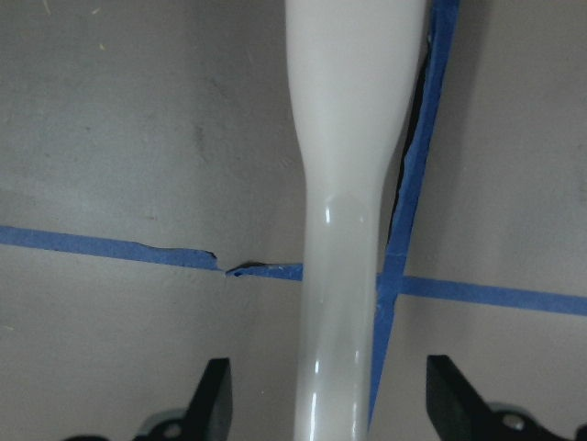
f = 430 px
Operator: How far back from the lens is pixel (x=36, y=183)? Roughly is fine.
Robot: 199 millimetres.
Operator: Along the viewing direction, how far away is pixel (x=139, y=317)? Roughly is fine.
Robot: 223 millimetres.
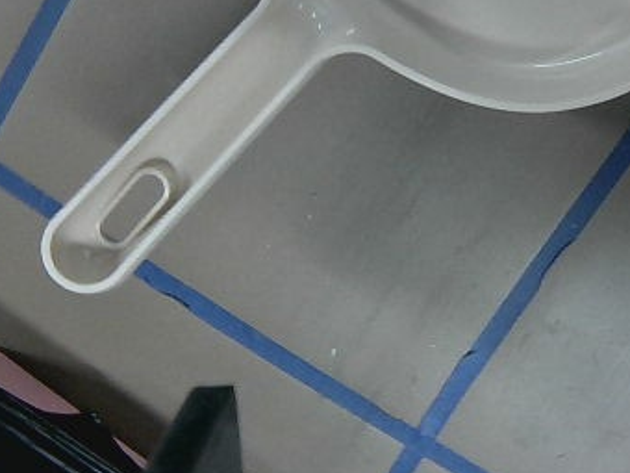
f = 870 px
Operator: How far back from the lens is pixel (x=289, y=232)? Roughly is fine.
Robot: 391 millimetres.
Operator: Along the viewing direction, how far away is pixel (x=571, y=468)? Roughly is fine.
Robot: 395 millimetres.
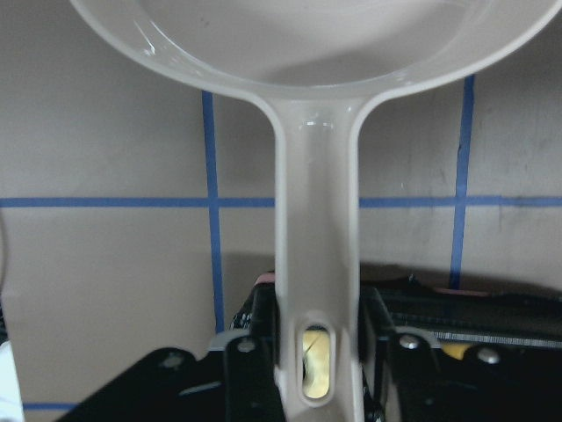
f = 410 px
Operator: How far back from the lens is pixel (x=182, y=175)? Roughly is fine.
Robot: 397 millimetres.
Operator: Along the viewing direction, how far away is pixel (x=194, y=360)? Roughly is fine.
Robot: 108 millimetres.
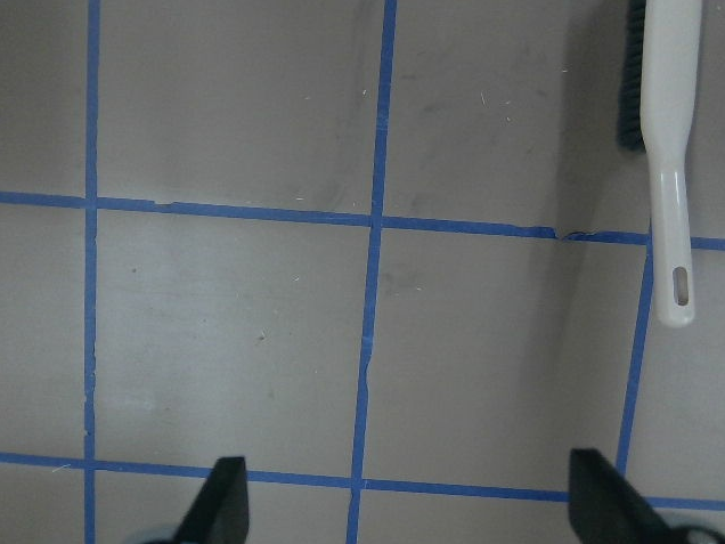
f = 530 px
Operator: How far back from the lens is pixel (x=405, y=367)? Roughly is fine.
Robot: 470 millimetres.
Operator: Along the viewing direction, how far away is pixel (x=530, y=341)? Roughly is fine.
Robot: 466 millimetres.
